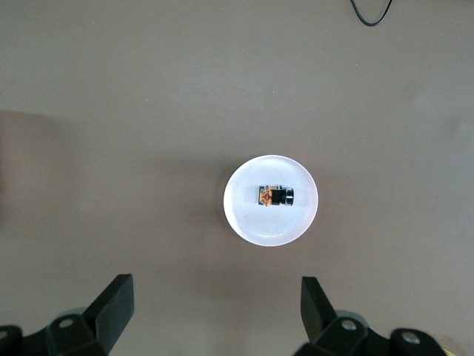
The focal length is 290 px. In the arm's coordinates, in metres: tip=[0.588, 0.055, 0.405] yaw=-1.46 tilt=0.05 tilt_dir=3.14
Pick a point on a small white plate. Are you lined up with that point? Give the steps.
Small white plate: at (271, 226)
Spot straight below the gripper: (232, 175)
Offset right in the picture ≈ 0.077 m
Offset up in the picture ≈ -0.110 m
Picture right, in the arm's axes = (cos(yaw), sin(yaw)) = (cos(-1.46), sin(-1.46)) = (0.111, -0.994)
Picture up, in the arm's axes = (-sin(yaw), cos(yaw)) = (0.994, 0.111)
Move = offset right × picture right + offset up × picture up = 0.077 × (0.111, -0.994) + (-0.110) × (0.994, 0.111) = (-0.101, -0.089) m
New position = tip + move = (0.588, 0.055) + (-0.101, -0.089) = (0.487, -0.034) m
Length of the move = √((-0.101)² + (-0.089)²) = 0.135 m
Lined up (within 0.02 m)? 0.135 ≥ 0.02, so no
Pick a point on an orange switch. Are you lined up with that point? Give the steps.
Orange switch: at (275, 196)
Spot straight below the gripper: (232, 175)
Offset right in the picture ≈ 0.082 m
Offset up in the picture ≈ -0.039 m
Picture right, in the arm's axes = (cos(yaw), sin(yaw)) = (cos(-1.46), sin(-1.46)) = (0.111, -0.994)
Picture up, in the arm's axes = (-sin(yaw), cos(yaw)) = (0.994, 0.111)
Move = offset right × picture right + offset up × picture up = 0.082 × (0.111, -0.994) + (-0.039) × (0.994, 0.111) = (-0.030, -0.086) m
New position = tip + move = (0.588, 0.055) + (-0.030, -0.086) = (0.558, -0.031) m
Length of the move = √((-0.030)² + (-0.086)²) = 0.091 m
Lined up (within 0.02 m)? 0.091 ≥ 0.02, so no
